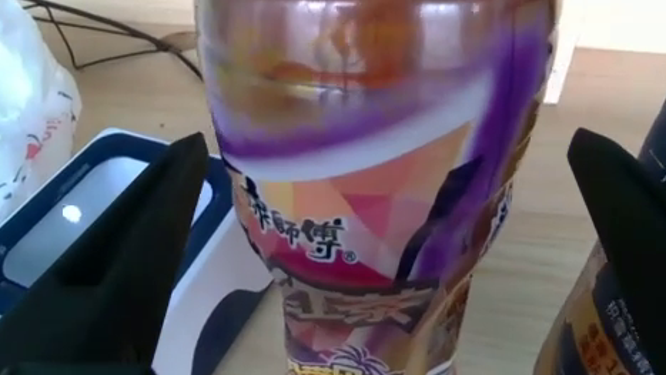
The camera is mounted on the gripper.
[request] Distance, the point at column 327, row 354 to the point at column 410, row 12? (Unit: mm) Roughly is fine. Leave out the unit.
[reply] 91
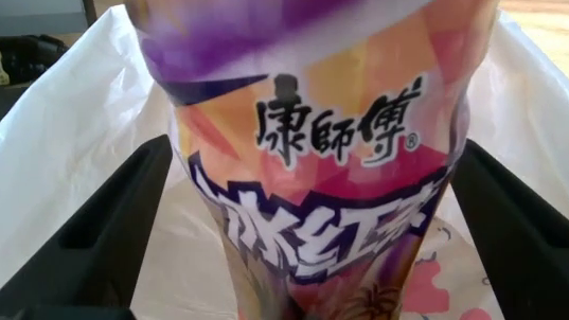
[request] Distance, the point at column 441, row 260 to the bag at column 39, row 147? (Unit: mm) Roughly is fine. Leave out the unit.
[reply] 199
